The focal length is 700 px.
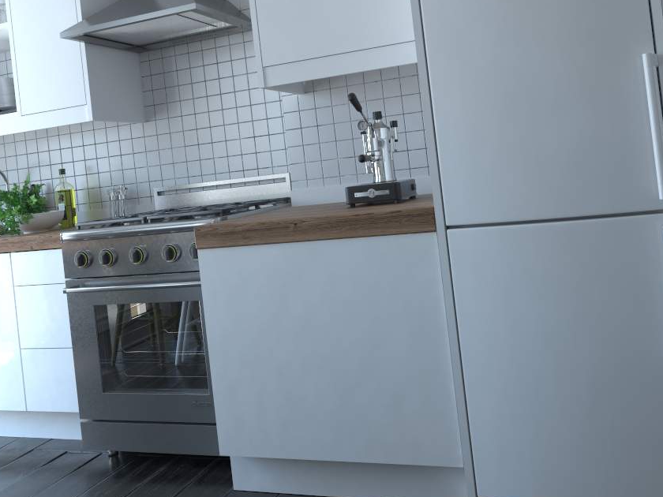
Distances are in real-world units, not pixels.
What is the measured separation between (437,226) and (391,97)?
874mm

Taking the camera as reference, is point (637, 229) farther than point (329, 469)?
No

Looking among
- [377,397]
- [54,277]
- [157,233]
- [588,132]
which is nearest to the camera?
[588,132]

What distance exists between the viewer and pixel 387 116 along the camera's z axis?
267 cm

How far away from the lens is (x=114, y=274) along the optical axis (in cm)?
259

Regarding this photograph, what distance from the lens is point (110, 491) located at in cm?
250

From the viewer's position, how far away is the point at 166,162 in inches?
126

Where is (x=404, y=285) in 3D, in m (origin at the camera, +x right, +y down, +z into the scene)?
(0.21, 0.10, 2.02)

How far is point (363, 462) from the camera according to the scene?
2224 millimetres

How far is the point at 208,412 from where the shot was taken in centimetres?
253

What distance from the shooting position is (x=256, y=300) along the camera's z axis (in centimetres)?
220

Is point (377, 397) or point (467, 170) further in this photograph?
point (377, 397)

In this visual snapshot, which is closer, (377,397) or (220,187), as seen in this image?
(377,397)

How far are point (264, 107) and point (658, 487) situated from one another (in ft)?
6.57

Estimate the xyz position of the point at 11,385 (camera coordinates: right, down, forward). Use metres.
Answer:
(-1.37, 0.58, 3.03)

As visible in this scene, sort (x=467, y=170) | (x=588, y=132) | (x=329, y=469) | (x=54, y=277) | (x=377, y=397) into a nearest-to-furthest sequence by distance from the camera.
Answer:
1. (x=588, y=132)
2. (x=467, y=170)
3. (x=377, y=397)
4. (x=329, y=469)
5. (x=54, y=277)

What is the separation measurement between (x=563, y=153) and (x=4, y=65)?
115 inches

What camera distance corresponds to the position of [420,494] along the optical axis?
2.17 m

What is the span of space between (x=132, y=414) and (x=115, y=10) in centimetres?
157

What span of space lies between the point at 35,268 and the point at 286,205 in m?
1.08

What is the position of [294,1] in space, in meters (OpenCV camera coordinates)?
(-0.13, -0.86, 2.34)

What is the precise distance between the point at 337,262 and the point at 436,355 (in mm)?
384

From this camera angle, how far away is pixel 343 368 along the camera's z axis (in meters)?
2.13
